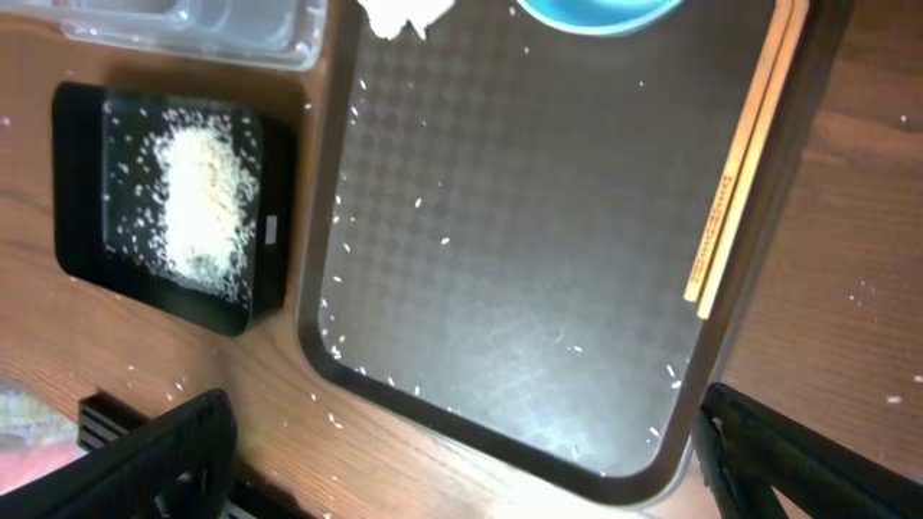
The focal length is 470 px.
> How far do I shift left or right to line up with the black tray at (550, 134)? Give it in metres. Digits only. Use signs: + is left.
-0.057
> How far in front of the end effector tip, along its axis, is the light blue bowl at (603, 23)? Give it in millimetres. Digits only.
201
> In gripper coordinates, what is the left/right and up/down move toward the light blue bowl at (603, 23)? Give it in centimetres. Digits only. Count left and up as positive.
-7.5, 8.1
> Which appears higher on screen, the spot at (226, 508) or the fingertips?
The fingertips
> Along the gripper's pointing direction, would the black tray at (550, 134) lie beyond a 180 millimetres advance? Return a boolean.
True
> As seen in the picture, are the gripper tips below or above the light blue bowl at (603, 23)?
Below
